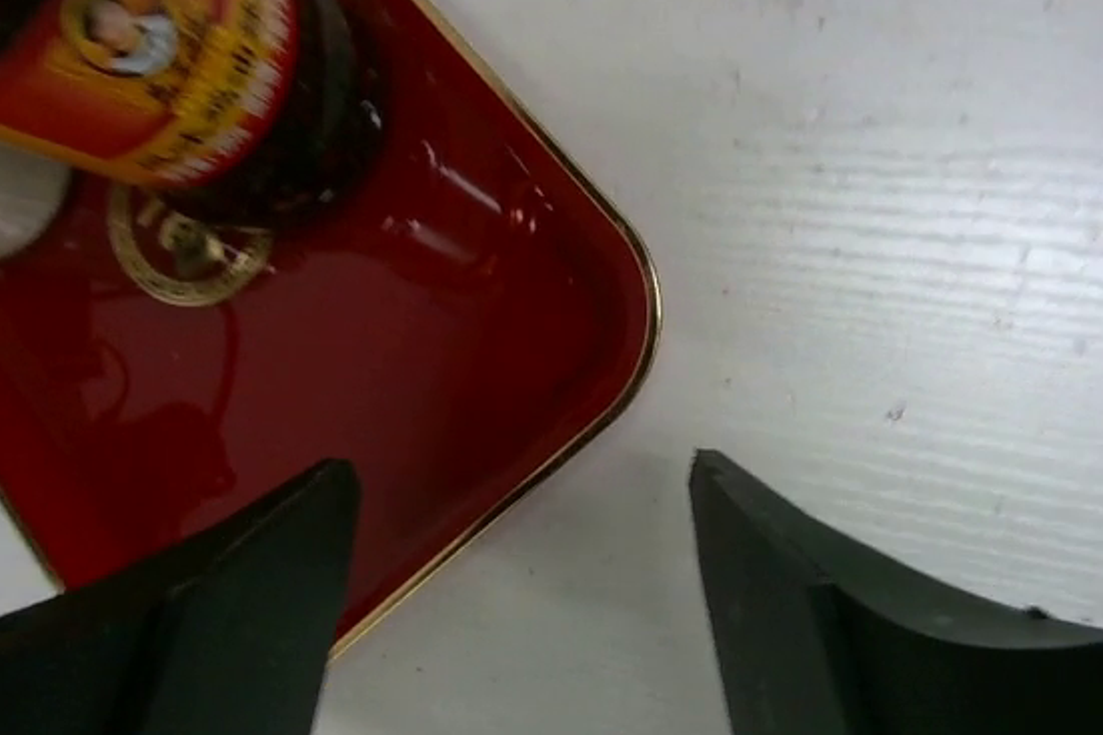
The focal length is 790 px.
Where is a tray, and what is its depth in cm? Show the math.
Location: (449, 333)
Edges: (19, 526), (504, 89)
Size in pixels = sqrt((504 - 19)^2 + (526 - 89)^2) = 653 px
True size: about 17.3 cm
Depth = focal length * true size / size in pixels = 790 * 17.3 / 653 = 20.9 cm
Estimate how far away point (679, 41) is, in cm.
18.0
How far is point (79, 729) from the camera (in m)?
0.061
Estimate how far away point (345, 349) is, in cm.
20.0
